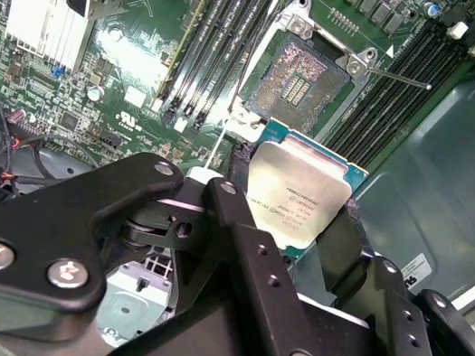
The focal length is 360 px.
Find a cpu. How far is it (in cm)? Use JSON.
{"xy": [300, 194], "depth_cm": 14.6}
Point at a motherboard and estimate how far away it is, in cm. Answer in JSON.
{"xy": [128, 69], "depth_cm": 24.8}
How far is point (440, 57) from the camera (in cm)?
23.6
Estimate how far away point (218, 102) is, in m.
0.258
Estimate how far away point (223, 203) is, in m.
0.103
